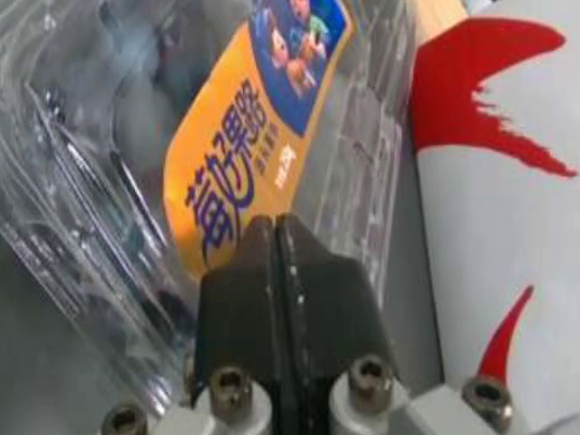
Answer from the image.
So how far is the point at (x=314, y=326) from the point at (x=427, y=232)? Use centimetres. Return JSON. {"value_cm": 24.0}
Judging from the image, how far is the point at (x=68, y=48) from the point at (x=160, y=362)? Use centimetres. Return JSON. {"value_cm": 6.4}
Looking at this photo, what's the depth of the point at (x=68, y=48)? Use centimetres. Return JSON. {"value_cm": 13.4}
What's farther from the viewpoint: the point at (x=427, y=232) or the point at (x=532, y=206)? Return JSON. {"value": "point at (x=427, y=232)"}
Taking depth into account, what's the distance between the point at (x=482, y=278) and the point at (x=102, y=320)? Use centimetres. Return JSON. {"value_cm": 22.4}
